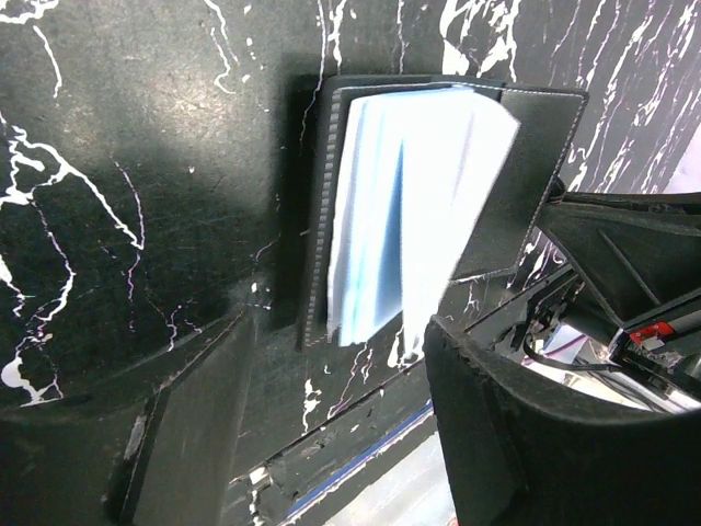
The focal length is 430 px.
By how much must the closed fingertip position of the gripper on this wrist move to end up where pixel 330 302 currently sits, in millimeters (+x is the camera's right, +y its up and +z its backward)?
(-3, 5, -18)

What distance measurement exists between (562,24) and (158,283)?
8.78 inches

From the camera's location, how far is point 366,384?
258 mm

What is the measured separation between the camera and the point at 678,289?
21.0 centimetres

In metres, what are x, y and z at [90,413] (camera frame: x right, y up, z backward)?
(-0.036, -0.021, -0.061)

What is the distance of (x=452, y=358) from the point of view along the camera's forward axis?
113 mm

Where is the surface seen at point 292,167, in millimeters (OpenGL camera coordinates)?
(-17, 33, -144)

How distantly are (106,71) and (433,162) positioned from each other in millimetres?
104

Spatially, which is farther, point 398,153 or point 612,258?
point 612,258

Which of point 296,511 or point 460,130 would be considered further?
point 296,511

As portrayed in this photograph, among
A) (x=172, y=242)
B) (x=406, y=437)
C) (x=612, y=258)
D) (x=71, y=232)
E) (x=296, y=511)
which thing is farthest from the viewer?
(x=406, y=437)

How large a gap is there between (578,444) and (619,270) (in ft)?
0.696

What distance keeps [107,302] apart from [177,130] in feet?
0.175

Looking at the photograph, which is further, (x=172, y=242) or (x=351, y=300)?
(x=351, y=300)

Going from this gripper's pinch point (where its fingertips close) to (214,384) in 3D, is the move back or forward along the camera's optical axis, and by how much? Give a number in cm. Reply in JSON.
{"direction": "back", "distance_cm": 4.1}

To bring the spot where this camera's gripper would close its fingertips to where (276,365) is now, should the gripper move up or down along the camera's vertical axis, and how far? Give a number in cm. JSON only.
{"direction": "down", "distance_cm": 2.5}

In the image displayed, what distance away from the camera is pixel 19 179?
0.312 ft

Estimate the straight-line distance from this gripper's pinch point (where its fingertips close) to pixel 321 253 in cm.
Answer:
2.5

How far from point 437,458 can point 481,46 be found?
41.0cm

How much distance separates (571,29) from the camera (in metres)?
0.219

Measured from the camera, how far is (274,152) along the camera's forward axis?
0.448 feet

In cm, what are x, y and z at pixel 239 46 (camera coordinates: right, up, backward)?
(-2.7, 5.8, -11.3)

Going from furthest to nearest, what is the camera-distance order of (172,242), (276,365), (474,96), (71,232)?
(276,365) > (474,96) > (172,242) > (71,232)

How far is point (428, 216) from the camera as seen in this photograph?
16.3cm

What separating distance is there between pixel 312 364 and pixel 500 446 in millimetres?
137

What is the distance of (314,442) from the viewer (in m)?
0.257

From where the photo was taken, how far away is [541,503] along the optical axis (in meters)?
0.067
